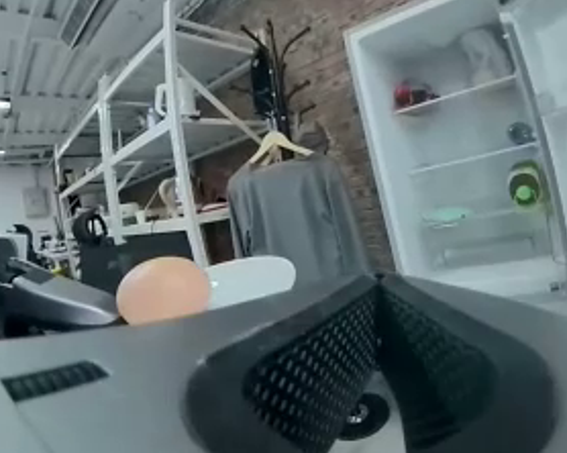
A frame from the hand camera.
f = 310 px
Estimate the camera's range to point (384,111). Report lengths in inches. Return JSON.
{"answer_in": 32.4}
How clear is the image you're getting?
It's bright enough to see by, but soft and a bit blurry, with little fine detail.
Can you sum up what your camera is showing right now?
I see an indoor workspace with an egg just beyond my gripper, a grey garment on a hanger, white shelving and an open fridge in front of a brick wall.
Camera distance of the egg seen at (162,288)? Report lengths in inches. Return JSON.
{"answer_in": 6.9}
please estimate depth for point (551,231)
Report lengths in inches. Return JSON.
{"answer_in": 24.5}
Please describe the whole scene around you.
My dark gripper, with its perforated inner surfaces, fills the bottom of the view, and a brownish egg and a white rounded object sit just past it. Behind them, a grey garment hangs from a wooden hanger near a dark coat stand, with white shelving to the left. On the right, a white fridge stands open with a few items on its shelves, next to a brick wall.
